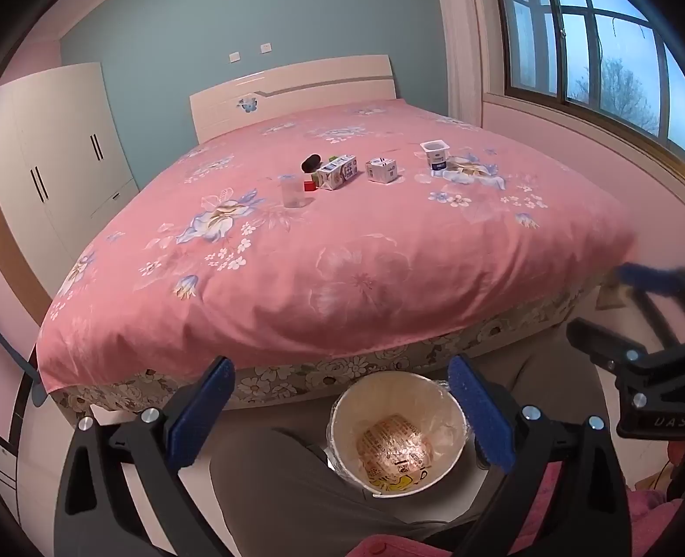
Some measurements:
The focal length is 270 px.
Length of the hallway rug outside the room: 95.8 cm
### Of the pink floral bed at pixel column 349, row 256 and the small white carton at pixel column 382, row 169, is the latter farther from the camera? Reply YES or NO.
YES.

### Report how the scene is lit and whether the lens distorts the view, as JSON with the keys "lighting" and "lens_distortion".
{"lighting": "soft indoor light with a window at the right", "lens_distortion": true}

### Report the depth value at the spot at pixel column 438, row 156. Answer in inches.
22.4 inches.

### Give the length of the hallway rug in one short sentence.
The hallway rug is 95.8 cm long.

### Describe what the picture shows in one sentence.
A gripper with blue pads is held in front of a bed with a pink floral cover, with a few small containers and cartons on the bed and a lined bin on the floor below.

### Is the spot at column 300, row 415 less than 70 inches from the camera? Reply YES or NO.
YES.

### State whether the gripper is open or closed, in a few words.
The gripper is open.

